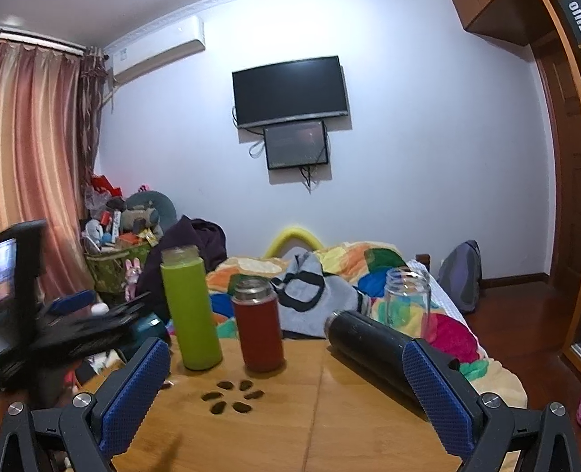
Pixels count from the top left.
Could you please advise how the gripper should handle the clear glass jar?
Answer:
Gently, around its sides
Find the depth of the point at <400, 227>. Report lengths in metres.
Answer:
1.82
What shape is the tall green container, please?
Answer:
A tall, upright cylinder
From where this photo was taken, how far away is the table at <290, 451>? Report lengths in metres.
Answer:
0.21
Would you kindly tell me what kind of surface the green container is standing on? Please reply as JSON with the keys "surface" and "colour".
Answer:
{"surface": "table", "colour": "light brown"}
